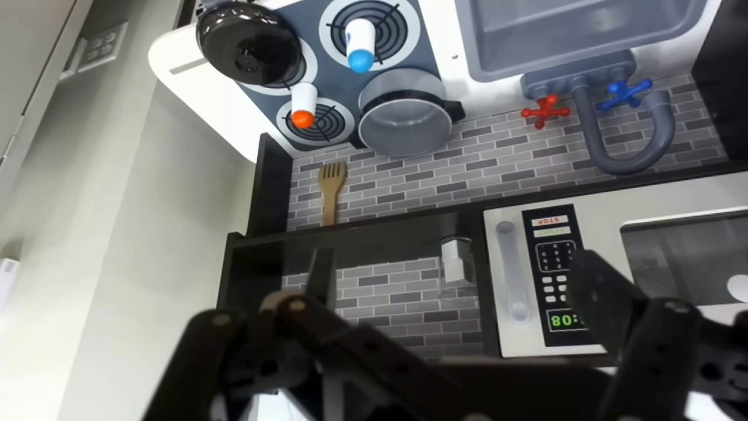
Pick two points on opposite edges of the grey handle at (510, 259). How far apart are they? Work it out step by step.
Physical size ≈ 9.5 cm
Opposite edges: (505, 221), (520, 323)
Size in the image = √((520 − 505)² + (323 − 221)²) = 103 px
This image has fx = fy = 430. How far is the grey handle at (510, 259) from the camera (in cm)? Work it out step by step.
Depth = focal length × physical size / size in the image = 430 × 9.5 / 103 = 39.7 cm
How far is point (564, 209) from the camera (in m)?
0.423
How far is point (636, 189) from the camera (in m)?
0.408
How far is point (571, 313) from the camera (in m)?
0.382
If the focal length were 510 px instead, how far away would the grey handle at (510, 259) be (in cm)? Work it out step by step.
Depth = focal length × physical size / size in the image = 510 × 9.5 / 103 = 47.0 cm
